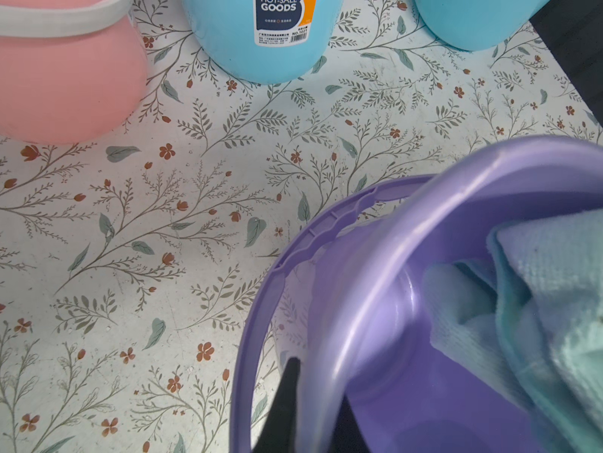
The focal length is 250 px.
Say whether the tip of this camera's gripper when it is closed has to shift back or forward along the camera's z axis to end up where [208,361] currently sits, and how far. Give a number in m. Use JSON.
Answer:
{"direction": "forward", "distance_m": 0.152}

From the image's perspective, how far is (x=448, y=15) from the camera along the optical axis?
33.4 cm

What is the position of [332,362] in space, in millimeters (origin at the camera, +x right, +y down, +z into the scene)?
(8, 32, 63)

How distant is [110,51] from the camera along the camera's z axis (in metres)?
0.21

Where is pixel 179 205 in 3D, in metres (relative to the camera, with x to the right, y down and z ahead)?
(-0.129, -0.020, 0.272)

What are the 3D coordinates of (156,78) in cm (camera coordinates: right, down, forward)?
(-16.6, -15.9, 29.5)

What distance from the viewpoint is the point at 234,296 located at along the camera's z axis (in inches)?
10.32

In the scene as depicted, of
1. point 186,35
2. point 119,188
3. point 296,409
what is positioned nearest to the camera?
point 296,409

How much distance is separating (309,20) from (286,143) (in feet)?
0.37

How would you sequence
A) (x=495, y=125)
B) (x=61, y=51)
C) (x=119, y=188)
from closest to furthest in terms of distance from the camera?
(x=61, y=51) → (x=119, y=188) → (x=495, y=125)

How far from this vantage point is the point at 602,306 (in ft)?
0.25

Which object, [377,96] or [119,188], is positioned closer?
[119,188]

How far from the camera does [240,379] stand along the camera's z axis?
0.13m

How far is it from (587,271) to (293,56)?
0.916 feet

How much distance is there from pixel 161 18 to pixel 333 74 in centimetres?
21.8

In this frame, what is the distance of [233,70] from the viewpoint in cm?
28.6

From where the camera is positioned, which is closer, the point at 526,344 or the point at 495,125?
the point at 526,344

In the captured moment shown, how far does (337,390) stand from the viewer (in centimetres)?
6.2

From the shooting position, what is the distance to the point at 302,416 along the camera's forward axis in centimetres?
6.2

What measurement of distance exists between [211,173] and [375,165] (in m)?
0.20

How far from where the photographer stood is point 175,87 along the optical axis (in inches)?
11.67

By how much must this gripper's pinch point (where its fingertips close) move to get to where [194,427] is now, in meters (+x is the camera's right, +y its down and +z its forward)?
(-0.101, 0.122, 0.140)

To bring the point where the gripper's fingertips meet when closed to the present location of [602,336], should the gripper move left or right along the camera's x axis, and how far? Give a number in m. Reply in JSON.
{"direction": "right", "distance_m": 0.090}

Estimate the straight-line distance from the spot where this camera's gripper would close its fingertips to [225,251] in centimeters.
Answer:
19.4

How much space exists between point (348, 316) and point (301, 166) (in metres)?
0.26

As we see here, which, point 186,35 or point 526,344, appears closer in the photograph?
point 526,344

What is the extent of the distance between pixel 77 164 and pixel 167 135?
0.09 meters
